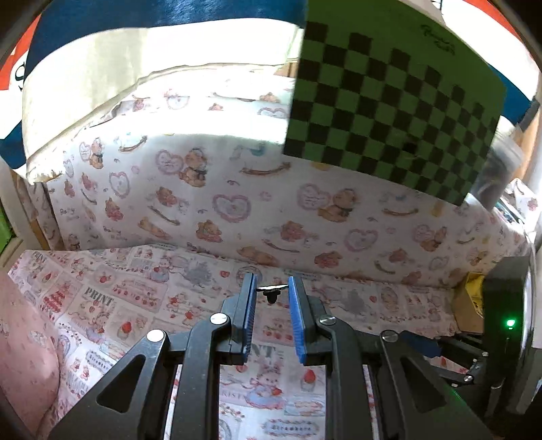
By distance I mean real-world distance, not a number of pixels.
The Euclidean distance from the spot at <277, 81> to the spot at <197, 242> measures 21.9 centimeters.
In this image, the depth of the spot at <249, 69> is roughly 12.3 centimeters.
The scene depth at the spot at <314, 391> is 13.0 centimeters.
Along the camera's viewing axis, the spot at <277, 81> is 21.4 centimeters out.
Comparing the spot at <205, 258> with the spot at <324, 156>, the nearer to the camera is the spot at <324, 156>.
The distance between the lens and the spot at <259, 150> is 15.4 centimeters.
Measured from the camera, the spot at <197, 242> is 22.3 centimeters away.
